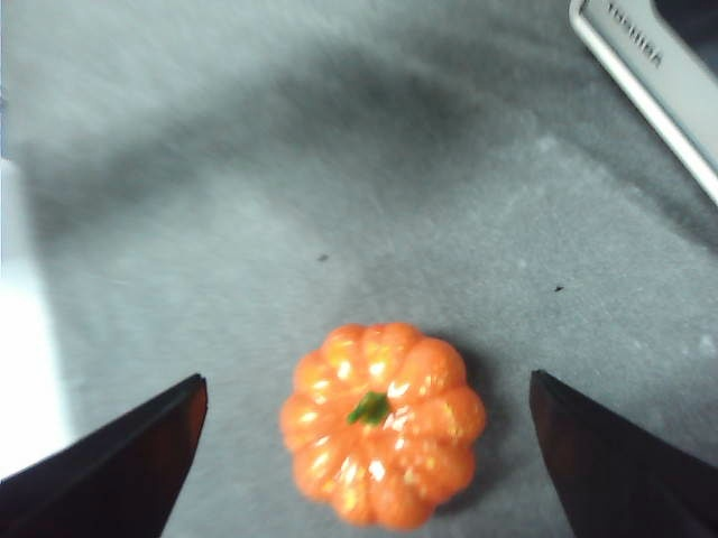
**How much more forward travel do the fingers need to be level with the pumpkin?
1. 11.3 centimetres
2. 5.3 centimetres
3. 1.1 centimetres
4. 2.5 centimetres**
2.

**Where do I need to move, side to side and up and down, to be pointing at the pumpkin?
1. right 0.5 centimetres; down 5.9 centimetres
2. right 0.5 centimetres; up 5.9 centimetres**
1.

